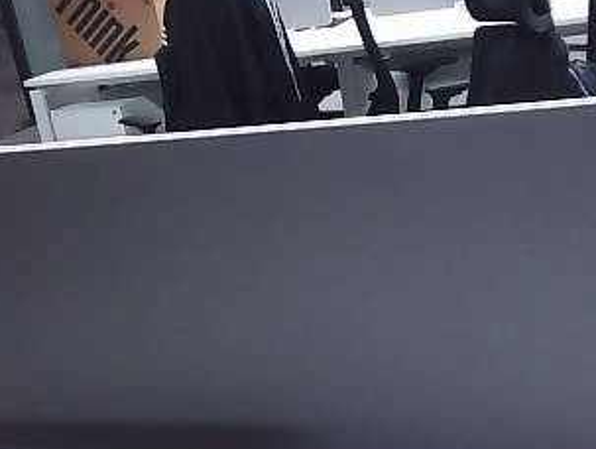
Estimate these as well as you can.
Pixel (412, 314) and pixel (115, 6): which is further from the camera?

Pixel (115, 6).

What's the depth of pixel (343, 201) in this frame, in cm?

About 71.6 cm.

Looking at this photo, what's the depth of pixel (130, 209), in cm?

About 78.5 cm.

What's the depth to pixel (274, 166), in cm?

About 72.4 cm.

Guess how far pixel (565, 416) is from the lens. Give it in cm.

About 72.1 cm.

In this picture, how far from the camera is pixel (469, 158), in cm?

About 66.9 cm.

